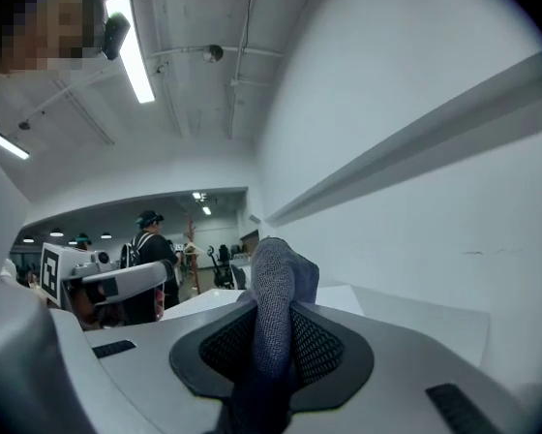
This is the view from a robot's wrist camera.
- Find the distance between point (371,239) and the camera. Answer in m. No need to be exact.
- Point (371,239) lies at roughly 0.75 meters from the camera.
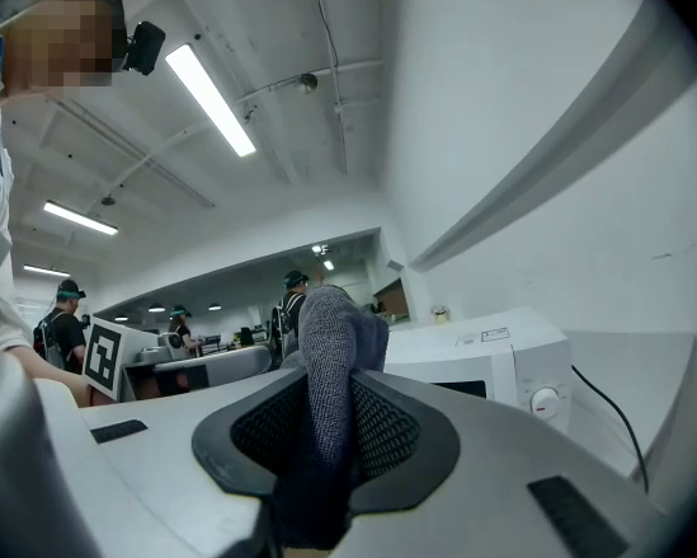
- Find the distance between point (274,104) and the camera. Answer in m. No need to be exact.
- Point (274,104) lies at roughly 1.52 meters from the camera.
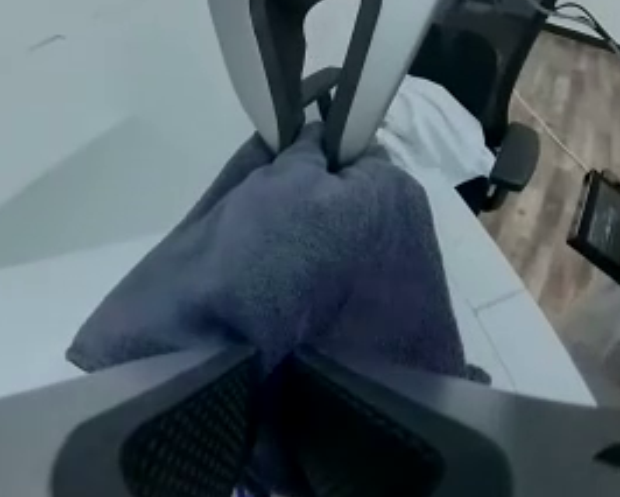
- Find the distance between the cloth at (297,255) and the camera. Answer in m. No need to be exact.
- The cloth at (297,255) lies at roughly 0.12 meters from the camera.
